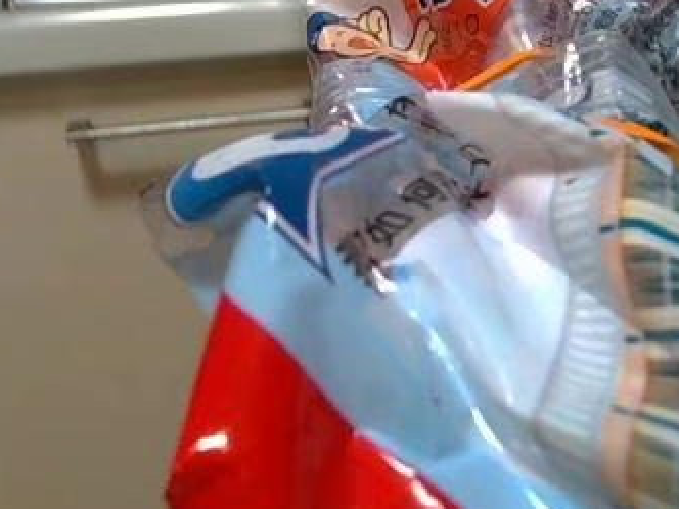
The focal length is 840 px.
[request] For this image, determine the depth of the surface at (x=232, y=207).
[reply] 7 centimetres
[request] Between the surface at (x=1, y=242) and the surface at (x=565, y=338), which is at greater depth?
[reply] the surface at (x=1, y=242)
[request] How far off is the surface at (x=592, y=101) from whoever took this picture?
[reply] 8 centimetres
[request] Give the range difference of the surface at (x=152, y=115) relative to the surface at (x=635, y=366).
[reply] 61 centimetres
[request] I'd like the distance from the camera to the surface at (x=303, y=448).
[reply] 6 centimetres
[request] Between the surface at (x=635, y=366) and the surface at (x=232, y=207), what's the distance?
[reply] 3 centimetres
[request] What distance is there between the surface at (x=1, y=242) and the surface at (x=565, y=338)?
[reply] 71 centimetres
